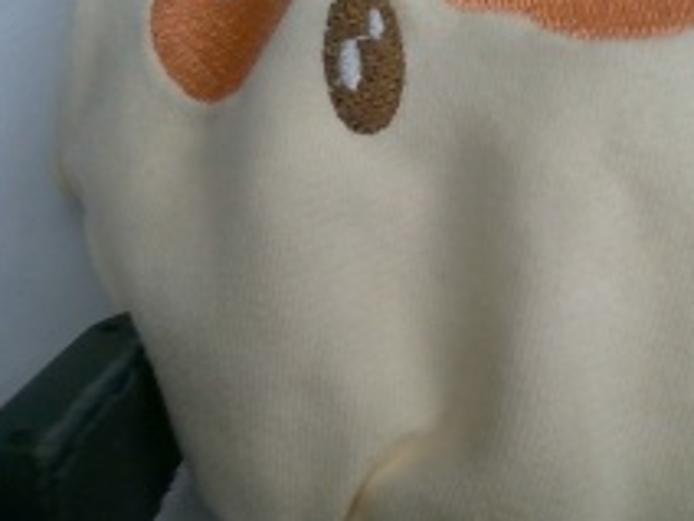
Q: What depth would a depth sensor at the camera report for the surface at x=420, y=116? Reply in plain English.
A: The surface at x=420, y=116 has a depth from the camera of 64 millimetres.
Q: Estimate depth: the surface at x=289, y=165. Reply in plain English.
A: Judging by eye, the surface at x=289, y=165 is 64 millimetres from the camera.
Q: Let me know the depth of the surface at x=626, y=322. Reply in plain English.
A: The surface at x=626, y=322 appears at a camera distance of 56 millimetres.
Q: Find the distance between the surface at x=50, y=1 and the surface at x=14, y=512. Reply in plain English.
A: The straight-line distance between the surface at x=50, y=1 and the surface at x=14, y=512 is 119 millimetres.
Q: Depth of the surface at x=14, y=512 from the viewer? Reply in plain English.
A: From the viewpoint of this photo, the surface at x=14, y=512 is 63 millimetres away.
